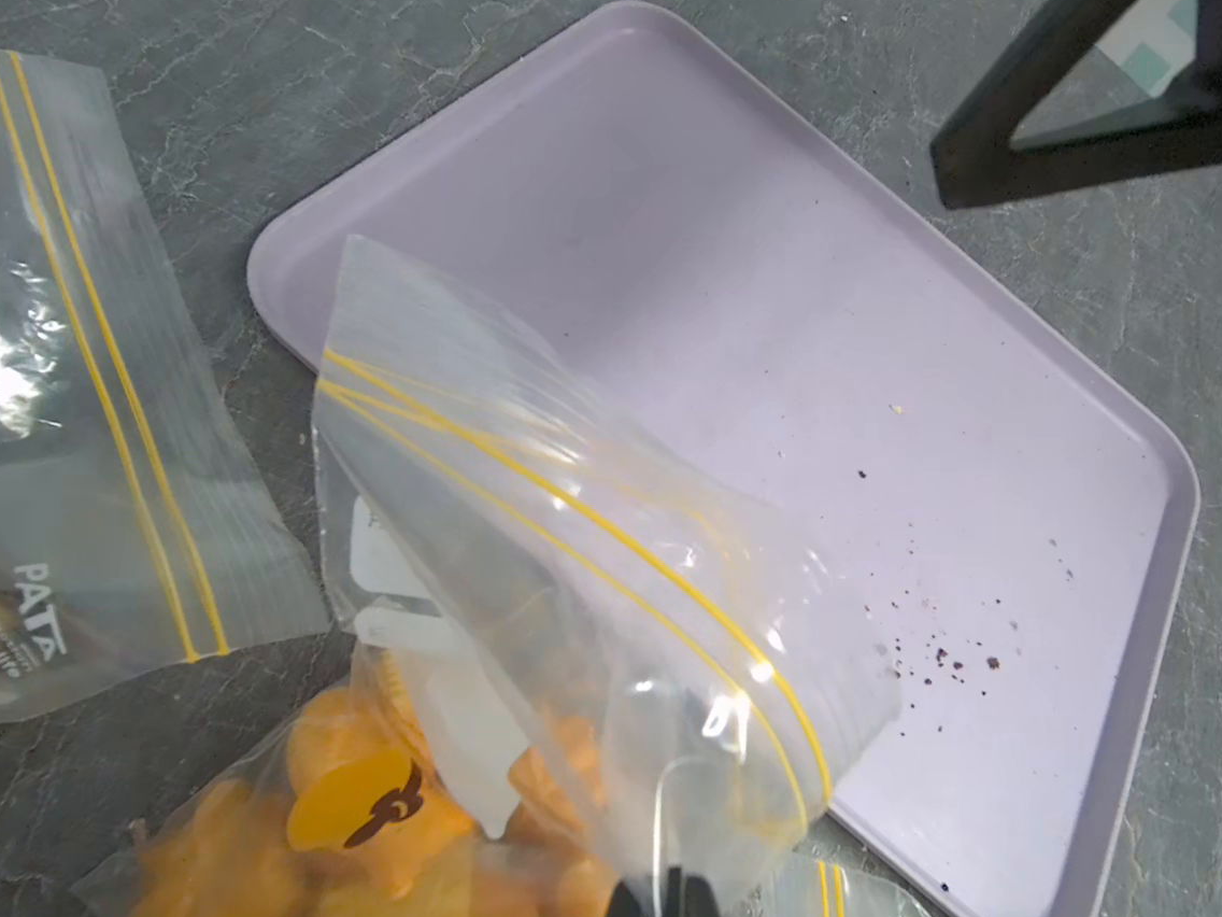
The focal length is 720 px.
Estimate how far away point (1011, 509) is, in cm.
33.4
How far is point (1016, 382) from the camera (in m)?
0.37
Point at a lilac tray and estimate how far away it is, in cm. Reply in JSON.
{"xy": [723, 272], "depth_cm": 33.5}
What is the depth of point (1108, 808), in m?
0.28
